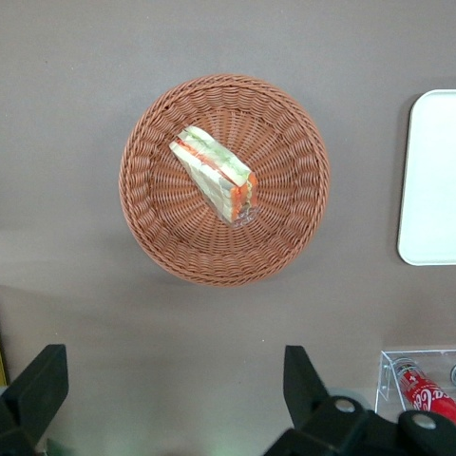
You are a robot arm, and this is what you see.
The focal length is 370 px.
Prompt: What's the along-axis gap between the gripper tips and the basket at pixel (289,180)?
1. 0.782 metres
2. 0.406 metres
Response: 2

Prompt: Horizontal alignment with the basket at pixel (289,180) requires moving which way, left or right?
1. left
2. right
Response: 2

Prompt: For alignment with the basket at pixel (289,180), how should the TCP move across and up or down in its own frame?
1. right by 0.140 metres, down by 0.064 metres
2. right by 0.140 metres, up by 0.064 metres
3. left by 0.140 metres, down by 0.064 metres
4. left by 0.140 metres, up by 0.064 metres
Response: 2

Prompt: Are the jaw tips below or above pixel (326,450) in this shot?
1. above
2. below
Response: 1

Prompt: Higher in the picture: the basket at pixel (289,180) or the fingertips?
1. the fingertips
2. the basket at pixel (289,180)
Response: 2

